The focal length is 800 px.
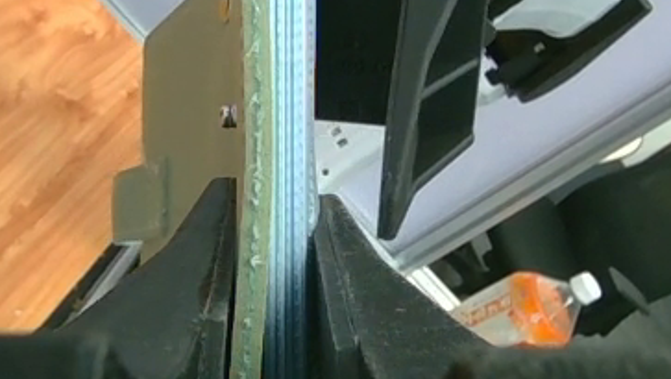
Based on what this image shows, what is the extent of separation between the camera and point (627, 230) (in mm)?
2671

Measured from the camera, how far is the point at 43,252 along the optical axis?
628 mm

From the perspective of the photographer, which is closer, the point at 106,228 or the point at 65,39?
the point at 106,228

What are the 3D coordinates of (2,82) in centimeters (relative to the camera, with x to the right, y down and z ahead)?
(-29.4, -9.4, 68.0)

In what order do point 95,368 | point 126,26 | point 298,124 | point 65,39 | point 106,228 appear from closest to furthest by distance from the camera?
point 95,368, point 298,124, point 106,228, point 65,39, point 126,26

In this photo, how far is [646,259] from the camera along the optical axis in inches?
100.49

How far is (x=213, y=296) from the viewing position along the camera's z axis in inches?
3.72

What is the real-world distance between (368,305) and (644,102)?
2.766 ft

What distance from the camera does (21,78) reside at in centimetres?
70.2

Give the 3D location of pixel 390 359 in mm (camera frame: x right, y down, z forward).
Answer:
(5, 15, 74)

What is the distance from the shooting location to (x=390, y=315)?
8.9cm

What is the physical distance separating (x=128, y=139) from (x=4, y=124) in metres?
0.135

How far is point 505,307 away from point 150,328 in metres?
0.885

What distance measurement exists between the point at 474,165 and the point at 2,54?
0.537 m

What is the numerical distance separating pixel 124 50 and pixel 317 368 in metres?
0.782

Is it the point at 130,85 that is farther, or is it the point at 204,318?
the point at 130,85

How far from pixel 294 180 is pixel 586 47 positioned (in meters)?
0.481

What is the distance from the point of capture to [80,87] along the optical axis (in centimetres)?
75.6

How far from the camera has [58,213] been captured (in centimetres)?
65.9

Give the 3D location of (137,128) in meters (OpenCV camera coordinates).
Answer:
(-0.199, -0.061, 0.788)

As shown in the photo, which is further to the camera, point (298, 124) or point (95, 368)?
point (298, 124)

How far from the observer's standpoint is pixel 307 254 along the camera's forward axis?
0.120m

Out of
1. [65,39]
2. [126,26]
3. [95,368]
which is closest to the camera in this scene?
[95,368]
